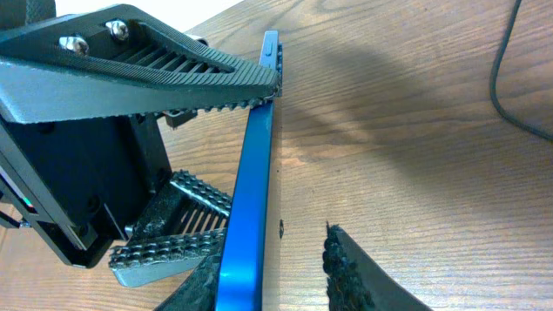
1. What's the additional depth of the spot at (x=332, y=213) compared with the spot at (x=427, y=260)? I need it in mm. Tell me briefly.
Just about 56 mm.
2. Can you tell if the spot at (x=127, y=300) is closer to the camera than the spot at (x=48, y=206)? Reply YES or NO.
NO.
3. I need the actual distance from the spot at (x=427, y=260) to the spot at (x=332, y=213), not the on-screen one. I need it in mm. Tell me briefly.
About 100 mm apart.
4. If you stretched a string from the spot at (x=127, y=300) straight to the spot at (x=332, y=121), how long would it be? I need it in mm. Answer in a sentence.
I'd say 390 mm.
